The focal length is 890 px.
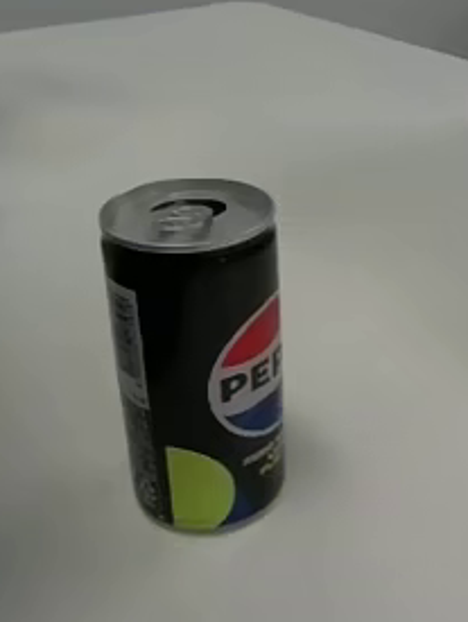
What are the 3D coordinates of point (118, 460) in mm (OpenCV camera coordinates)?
(-41, 53, 326)

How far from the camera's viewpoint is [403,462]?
1.036 ft

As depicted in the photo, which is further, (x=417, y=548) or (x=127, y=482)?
(x=127, y=482)

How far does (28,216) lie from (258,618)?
333 mm

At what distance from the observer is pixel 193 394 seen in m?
0.263

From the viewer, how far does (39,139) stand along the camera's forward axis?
2.155 ft

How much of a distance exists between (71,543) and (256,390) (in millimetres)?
79

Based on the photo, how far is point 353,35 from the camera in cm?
92.1

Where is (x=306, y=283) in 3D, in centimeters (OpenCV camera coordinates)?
(3.6, -1.4, 43.8)

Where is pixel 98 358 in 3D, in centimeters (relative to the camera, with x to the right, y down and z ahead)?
(-5.7, 2.0, 38.8)

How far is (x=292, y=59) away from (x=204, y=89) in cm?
12.4

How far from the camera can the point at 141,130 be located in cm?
66.4

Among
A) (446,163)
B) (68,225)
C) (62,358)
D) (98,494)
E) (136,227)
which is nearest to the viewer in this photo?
(136,227)

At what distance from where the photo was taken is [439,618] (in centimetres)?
25.4

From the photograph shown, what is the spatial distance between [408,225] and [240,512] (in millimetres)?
253

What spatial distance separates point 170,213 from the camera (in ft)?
0.870

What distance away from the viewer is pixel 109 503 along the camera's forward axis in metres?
0.307

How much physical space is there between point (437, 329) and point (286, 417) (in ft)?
0.305

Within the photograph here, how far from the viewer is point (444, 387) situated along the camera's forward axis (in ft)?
1.162

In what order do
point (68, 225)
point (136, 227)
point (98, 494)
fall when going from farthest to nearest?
point (68, 225), point (98, 494), point (136, 227)

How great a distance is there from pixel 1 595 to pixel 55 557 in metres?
0.020

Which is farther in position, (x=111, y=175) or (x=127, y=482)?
(x=111, y=175)

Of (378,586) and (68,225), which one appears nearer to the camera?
(378,586)
